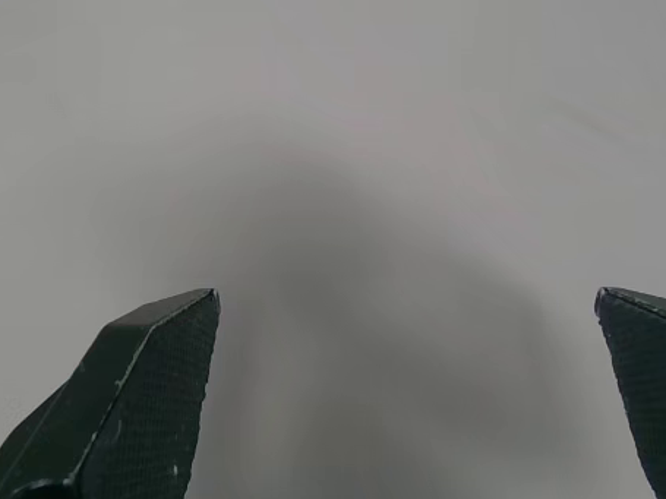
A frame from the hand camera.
estimated depth of the spot at (633, 392): 8.8 cm
lens-to-spot at (82, 458) distance: 5.8 cm
depth reading for the spot at (185, 327): 8.7 cm
distance camera to the spot at (173, 316): 8.2 cm
camera depth of the spot at (97, 407): 6.3 cm
